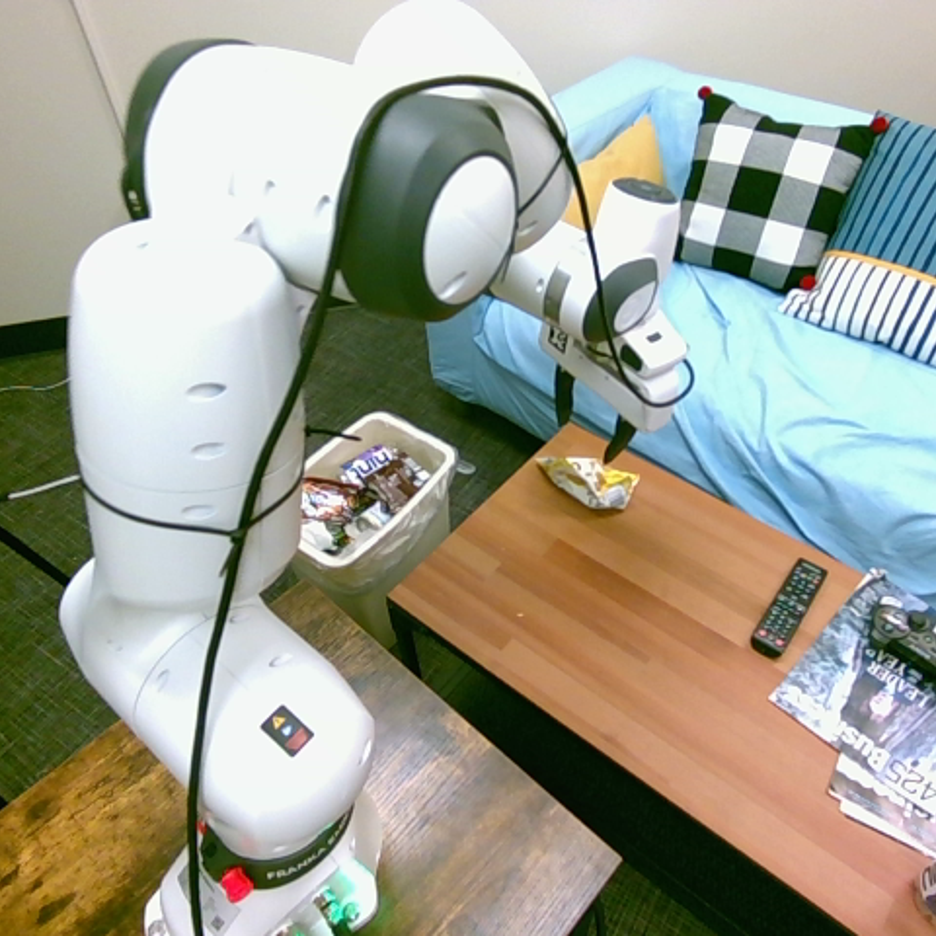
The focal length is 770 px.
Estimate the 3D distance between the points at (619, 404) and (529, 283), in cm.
21.5
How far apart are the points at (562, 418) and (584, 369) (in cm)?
10.6
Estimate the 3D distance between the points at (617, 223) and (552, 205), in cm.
23.0
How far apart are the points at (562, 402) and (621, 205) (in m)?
0.314
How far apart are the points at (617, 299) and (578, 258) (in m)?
0.054
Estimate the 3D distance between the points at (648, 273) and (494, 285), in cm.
15.4
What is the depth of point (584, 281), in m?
0.717
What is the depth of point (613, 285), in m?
0.716
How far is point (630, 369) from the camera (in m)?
0.846
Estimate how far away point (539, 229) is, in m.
0.538
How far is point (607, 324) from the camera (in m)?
0.736
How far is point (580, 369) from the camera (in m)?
0.935
